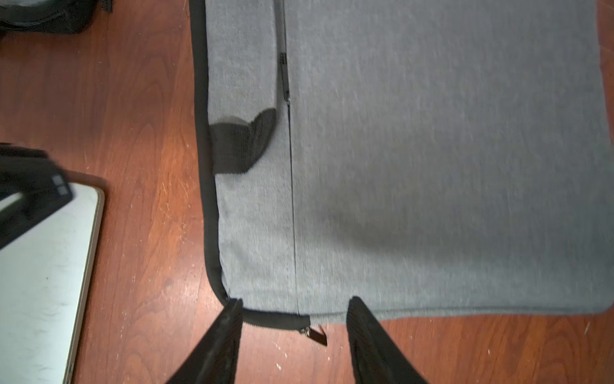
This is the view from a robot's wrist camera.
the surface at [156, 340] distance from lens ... 21 centimetres.
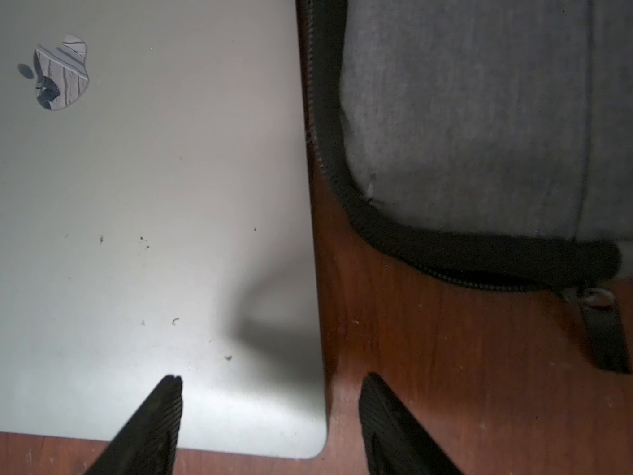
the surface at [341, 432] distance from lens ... 12 centimetres.
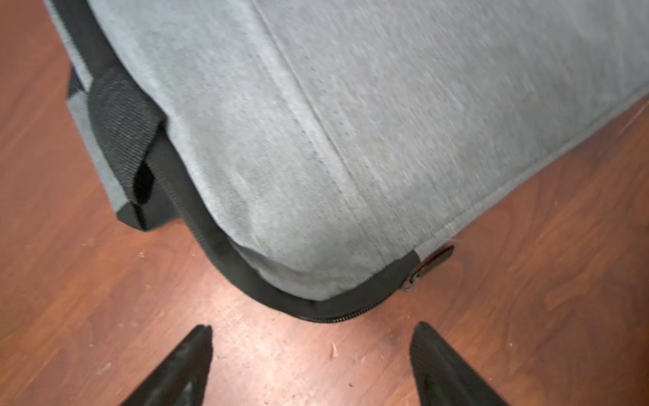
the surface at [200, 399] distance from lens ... 8 centimetres.
